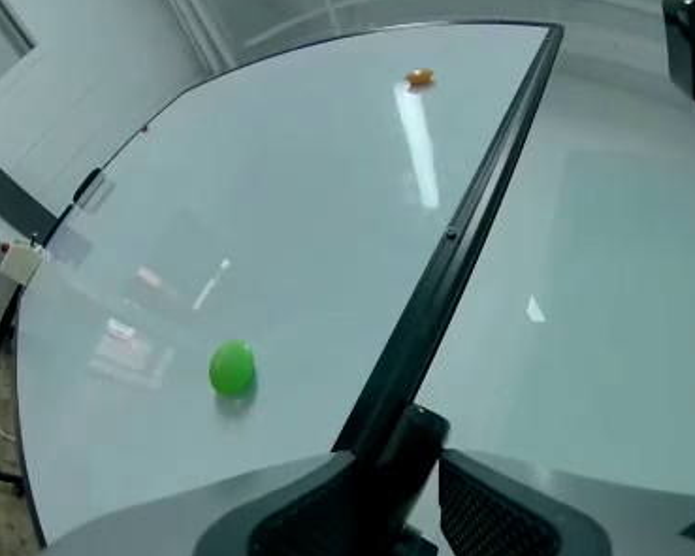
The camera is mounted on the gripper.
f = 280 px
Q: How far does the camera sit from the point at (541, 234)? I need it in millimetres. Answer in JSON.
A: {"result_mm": 789}
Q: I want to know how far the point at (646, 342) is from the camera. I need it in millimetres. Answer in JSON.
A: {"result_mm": 489}
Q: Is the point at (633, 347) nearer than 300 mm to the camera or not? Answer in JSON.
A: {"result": false}
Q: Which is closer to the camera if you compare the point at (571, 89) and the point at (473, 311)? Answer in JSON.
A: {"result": "point at (473, 311)"}
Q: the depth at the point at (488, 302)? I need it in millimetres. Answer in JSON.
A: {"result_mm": 746}
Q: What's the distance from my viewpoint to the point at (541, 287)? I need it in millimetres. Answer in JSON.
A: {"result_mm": 701}
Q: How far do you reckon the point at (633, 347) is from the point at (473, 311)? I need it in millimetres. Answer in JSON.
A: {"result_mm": 458}
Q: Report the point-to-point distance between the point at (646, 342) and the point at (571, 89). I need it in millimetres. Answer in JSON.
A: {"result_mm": 1591}
